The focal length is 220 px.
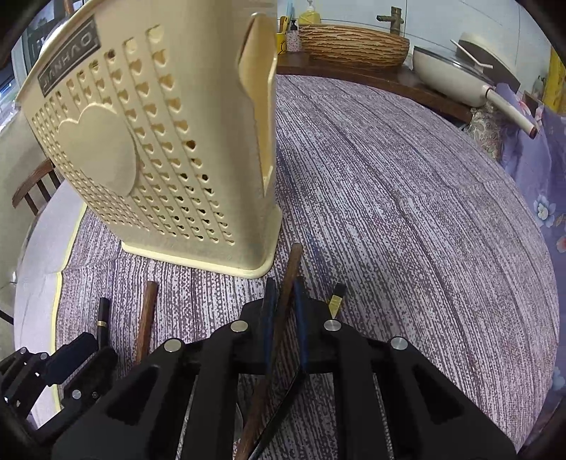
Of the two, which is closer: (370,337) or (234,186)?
(234,186)

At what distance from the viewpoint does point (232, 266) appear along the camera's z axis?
13.2 cm

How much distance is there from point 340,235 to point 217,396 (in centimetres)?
12.8

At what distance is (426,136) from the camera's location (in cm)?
24.5

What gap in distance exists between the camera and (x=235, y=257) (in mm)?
120

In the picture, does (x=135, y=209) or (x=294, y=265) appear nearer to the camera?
(x=135, y=209)

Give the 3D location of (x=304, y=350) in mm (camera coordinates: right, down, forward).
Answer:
(8, 42, 68)

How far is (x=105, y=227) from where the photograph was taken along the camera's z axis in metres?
0.165

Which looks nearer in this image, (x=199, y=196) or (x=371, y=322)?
(x=199, y=196)

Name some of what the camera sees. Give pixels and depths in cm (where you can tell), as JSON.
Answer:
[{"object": "pan", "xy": [456, 78]}, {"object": "bench", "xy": [406, 197], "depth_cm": 16.9}]

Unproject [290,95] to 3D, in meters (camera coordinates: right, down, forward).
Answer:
(0.013, -0.227, 0.322)

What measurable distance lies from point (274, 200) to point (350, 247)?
6.1 cm

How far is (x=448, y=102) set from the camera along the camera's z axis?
15.63 inches

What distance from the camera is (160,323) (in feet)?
0.377

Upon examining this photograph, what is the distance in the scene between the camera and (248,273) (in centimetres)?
13.2

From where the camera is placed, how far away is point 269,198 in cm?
12.2

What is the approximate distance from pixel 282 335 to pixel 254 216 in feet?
0.221

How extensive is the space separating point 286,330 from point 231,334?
50 mm
